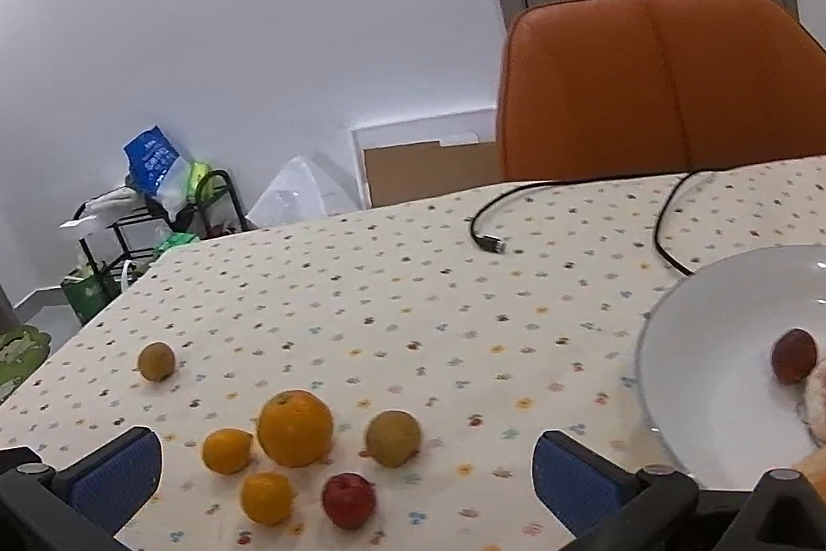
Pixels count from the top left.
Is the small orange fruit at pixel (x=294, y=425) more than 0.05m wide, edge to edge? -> no
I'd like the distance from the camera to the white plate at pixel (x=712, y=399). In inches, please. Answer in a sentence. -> From the lens, the white plate at pixel (x=712, y=399) is about 9.0in away.
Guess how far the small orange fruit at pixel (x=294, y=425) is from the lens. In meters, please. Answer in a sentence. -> From the viewpoint of this photo, the small orange fruit at pixel (x=294, y=425) is 0.276m away.
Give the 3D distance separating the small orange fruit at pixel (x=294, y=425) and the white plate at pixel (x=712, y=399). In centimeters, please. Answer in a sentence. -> The actual distance between the small orange fruit at pixel (x=294, y=425) and the white plate at pixel (x=712, y=399) is close to 20.0cm.
